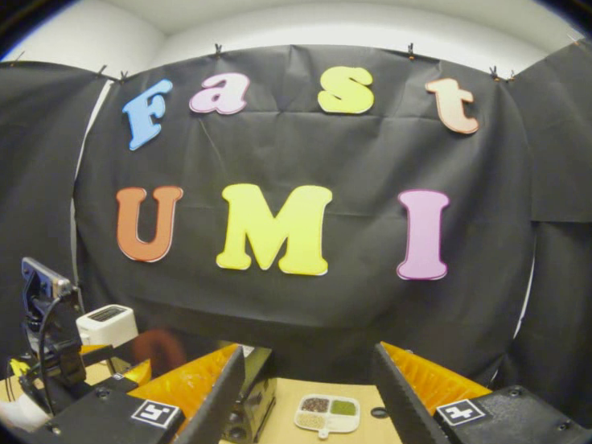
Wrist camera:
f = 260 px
which one is more distant pixel x=157, y=100 or pixel x=371, y=307
Pixel x=157, y=100.
what is distance of pixel x=286, y=270 to the camera
In centimeters, please.
Roughly 71.8 centimetres.
For the log: distance between pixel x=337, y=351 and pixel x=157, y=100? In centimeters, please.
Roughly 121.7 centimetres.
